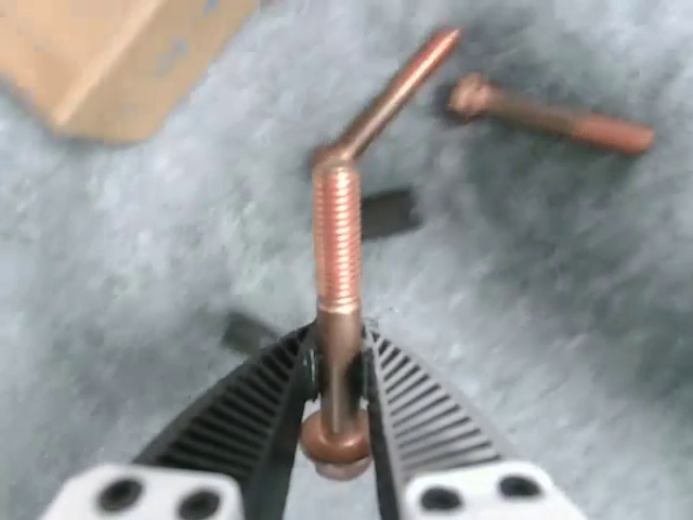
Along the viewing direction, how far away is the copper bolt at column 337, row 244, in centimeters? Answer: 10.8 centimeters
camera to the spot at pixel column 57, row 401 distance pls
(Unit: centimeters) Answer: 24.5 centimeters
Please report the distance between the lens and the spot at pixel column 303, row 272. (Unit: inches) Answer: 8.4 inches
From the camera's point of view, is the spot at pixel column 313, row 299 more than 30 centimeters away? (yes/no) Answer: no
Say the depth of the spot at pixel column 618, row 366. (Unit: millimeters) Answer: 197 millimeters
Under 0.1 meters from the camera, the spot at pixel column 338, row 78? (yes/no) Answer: no
